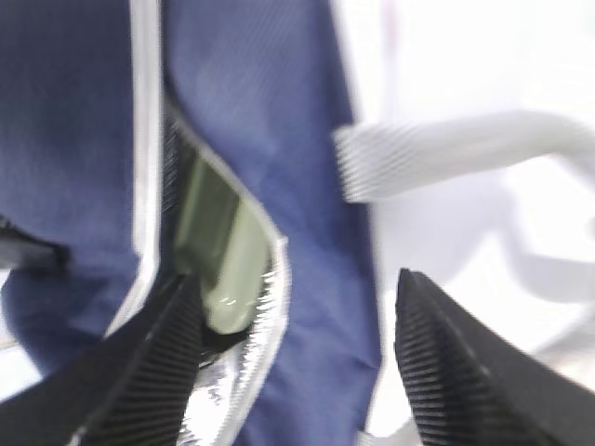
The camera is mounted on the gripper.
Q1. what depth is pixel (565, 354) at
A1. about 0.194 metres

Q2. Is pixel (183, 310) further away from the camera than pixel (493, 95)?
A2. no

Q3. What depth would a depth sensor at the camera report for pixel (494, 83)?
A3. about 0.157 metres

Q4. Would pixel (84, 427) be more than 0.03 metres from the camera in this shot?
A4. yes

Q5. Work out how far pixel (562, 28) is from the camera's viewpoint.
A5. about 0.154 metres

